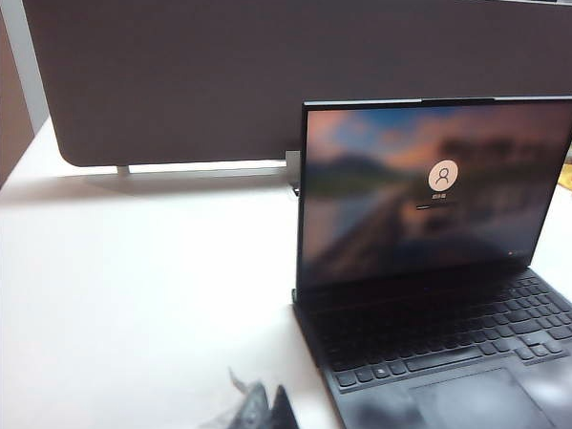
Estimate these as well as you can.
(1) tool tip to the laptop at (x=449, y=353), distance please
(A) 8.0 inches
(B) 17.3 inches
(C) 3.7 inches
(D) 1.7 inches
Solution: B
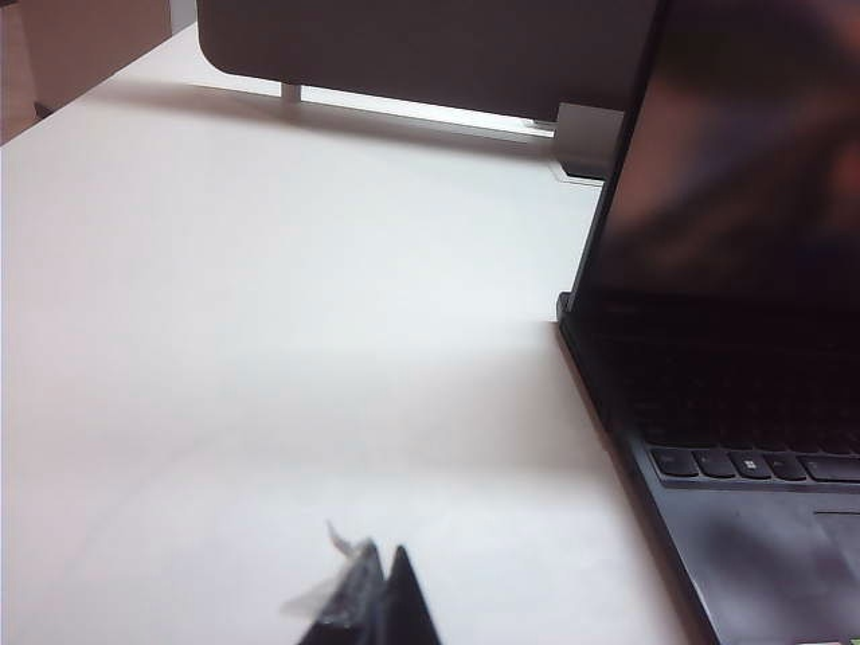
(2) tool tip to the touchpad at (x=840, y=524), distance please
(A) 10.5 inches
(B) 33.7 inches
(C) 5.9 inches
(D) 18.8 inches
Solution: A
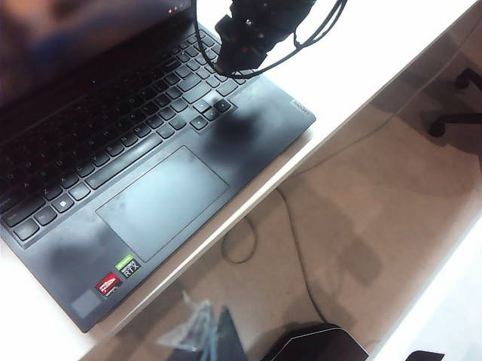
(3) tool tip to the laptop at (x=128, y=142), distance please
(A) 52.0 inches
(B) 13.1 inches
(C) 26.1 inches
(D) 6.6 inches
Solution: B
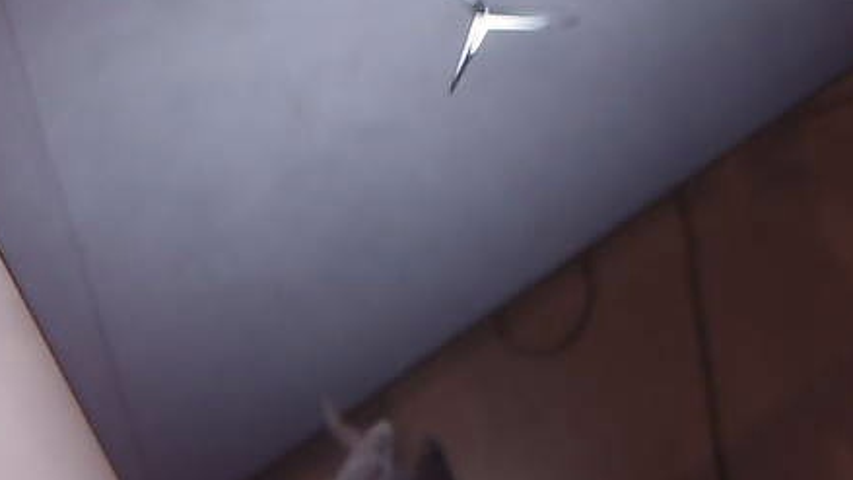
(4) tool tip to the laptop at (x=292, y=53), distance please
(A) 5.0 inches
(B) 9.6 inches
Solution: B
